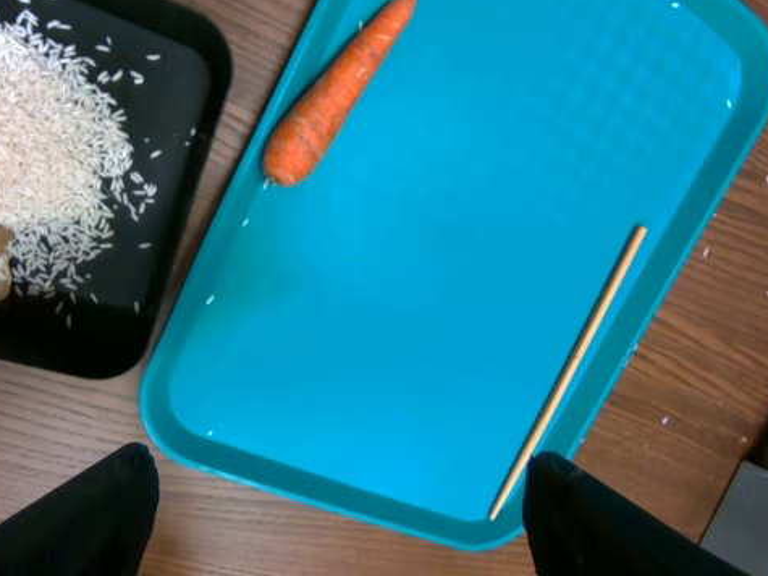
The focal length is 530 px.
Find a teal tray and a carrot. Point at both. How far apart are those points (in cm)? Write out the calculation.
Teal tray: at (390, 295), depth ≈ 33.8 cm
Carrot: at (311, 125), depth ≈ 27.6 cm
Difference across the image ≈ 10.2 cm
Depth difference = 33.8 − 27.6 = 6.2 cm
Straight-line distance = √(difference across the image² + depth difference²) = √(10.2² + 6.2²) = 11.9 cm
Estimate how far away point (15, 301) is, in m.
0.28
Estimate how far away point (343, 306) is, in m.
0.33
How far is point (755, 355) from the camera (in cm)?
43.0
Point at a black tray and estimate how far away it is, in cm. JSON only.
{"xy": [12, 330], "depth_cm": 28.1}
